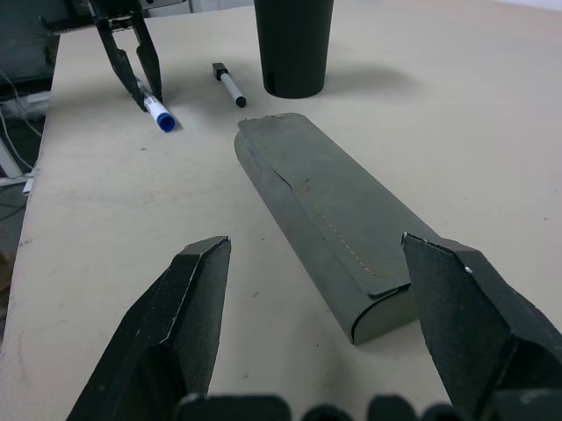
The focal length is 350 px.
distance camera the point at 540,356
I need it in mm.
Its depth is about 54 millimeters.
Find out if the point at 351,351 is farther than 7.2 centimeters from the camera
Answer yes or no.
Yes.
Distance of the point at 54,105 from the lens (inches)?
Somewhere near 10.8 inches.
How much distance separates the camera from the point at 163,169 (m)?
0.204 meters.
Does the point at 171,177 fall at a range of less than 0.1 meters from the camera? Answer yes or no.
No.
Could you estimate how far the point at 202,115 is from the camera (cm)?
Roughly 25.5 centimeters.
